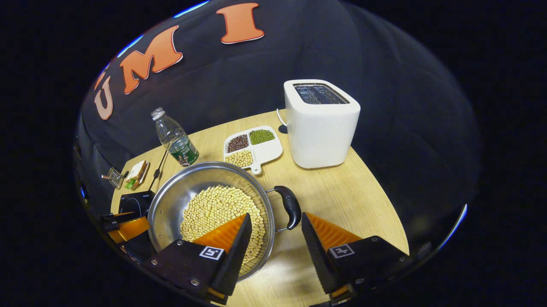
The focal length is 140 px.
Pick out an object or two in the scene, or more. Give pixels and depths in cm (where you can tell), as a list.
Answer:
- cooktop [132, 202]
- pot [180, 192]: 22.8 cm

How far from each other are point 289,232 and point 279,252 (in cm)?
3.9

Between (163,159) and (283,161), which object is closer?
(283,161)

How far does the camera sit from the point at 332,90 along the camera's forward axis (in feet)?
0.693

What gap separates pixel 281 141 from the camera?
12.45 inches

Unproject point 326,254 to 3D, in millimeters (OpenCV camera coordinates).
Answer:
(35, 61, 65)

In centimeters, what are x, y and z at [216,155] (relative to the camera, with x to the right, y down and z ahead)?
(-13.6, -3.3, 33.6)

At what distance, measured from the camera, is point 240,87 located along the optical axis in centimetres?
42.4

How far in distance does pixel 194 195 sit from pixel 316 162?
0.785ft

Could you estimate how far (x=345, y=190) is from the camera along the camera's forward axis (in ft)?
0.691

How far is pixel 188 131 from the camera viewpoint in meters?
0.517

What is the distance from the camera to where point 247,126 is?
0.398m

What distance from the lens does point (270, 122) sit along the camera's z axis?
0.389 meters

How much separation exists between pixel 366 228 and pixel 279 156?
22.4 centimetres

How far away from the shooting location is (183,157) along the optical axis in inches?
9.24

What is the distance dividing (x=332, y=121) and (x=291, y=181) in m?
0.131

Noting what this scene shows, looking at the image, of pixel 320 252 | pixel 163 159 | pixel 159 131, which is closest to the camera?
pixel 320 252

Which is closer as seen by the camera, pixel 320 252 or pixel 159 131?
pixel 320 252
